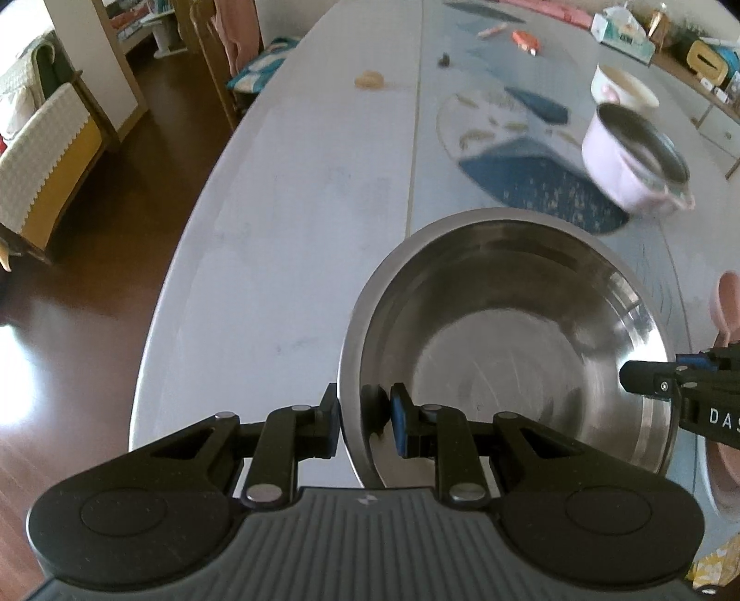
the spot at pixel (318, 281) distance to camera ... 250 millimetres
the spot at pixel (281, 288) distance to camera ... 248 millimetres
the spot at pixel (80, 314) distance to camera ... 1052 millimetres
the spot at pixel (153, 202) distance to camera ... 1252 millimetres
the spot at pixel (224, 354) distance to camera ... 229 millimetres
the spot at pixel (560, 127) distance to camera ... 333 millimetres
